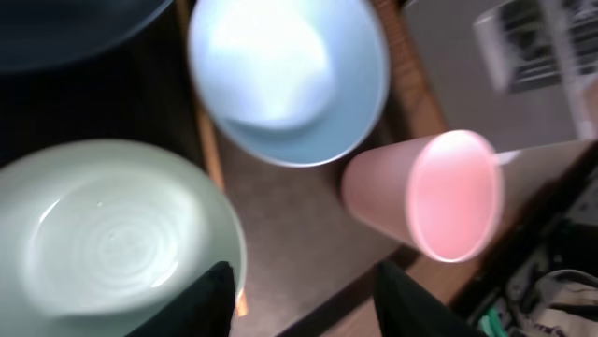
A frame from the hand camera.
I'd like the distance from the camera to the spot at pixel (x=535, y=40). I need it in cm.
20.1 cm

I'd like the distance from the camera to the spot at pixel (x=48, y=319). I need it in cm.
16.0 cm

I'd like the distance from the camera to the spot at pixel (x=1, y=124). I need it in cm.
15.3 cm

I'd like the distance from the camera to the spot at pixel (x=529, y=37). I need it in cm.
20.3 cm

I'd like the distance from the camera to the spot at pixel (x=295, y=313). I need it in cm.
22.4 cm

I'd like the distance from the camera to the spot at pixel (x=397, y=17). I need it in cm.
26.0 cm

